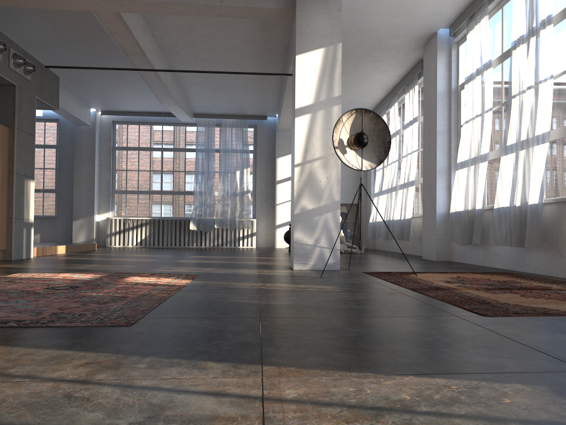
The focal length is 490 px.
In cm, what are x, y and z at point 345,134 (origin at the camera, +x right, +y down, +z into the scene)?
(49, -105, 579)

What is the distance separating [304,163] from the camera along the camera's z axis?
6.15 metres

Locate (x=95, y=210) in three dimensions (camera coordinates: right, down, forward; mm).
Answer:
(-6074, -385, 14297)

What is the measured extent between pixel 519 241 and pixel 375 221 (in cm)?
733

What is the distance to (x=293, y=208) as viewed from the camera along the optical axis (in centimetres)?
618

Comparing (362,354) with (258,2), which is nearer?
(362,354)

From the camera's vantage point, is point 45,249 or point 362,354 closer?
point 362,354

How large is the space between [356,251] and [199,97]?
5829 millimetres

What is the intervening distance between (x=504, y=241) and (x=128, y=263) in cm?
508

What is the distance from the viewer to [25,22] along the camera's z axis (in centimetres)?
827

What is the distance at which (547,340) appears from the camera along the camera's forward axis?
216cm

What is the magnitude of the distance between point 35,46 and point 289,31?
496 cm

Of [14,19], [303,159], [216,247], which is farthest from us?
[216,247]

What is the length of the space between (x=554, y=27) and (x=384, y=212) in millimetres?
6928

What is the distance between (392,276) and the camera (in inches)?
203

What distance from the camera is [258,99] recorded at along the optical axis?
42.3 feet

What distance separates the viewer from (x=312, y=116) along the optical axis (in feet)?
20.2

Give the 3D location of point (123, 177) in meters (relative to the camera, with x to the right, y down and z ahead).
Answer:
(-5.37, -1.35, 14.59)

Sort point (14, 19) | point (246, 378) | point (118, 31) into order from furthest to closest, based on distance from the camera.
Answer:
point (14, 19)
point (118, 31)
point (246, 378)

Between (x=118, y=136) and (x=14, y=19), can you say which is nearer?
(x=14, y=19)

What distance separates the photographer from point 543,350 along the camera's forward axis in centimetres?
197

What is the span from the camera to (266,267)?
6.56 metres

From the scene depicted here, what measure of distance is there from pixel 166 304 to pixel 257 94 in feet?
33.1
